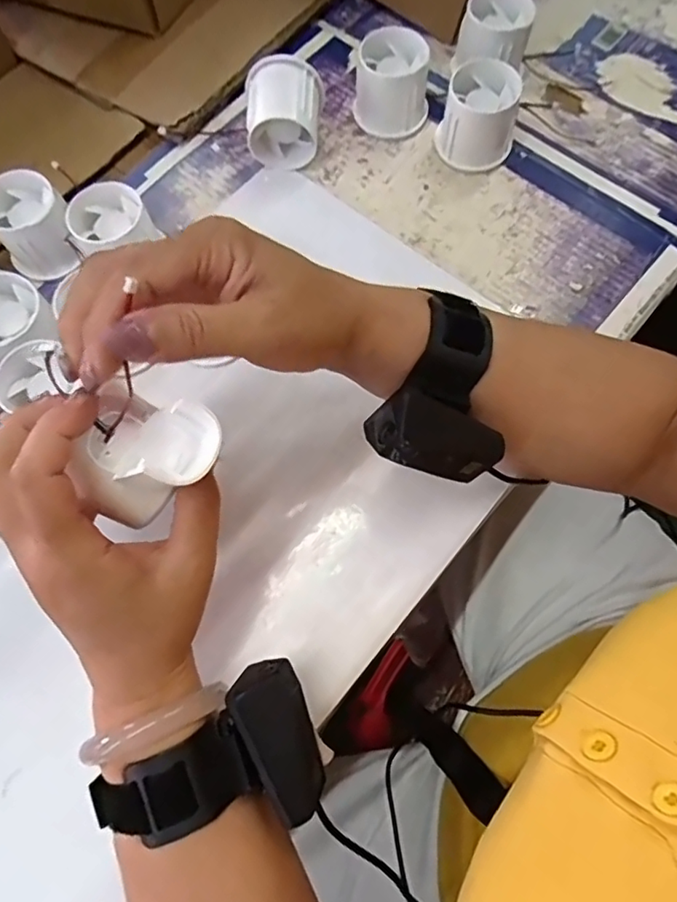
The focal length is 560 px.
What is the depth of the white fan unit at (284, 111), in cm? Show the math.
Edge pixels: (284, 54), (284, 170)
True span ≈ 8.5 cm
Span in pixels = 170 − 54 = 116 px
Depth = focal length × true span / span in pixels = 560 × 8.5 / 116 = 41.0 cm
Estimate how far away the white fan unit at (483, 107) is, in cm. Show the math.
Edge pixels: (496, 58), (464, 171)
True span ≈ 8.7 cm
Span in pixels = √((496 − 464)² + (171 − 58)²) = 117 px
Depth = focal length × true span / span in pixels = 560 × 8.7 / 117 = 41.6 cm
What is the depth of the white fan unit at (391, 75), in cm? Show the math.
Edge pixels: (392, 25), (389, 139)
True span ≈ 8.7 cm
Span in pixels = √((392 − 389)² + (139 − 25)²) = 114 px
Depth = focal length × true span / span in pixels = 560 × 8.7 / 114 = 42.7 cm
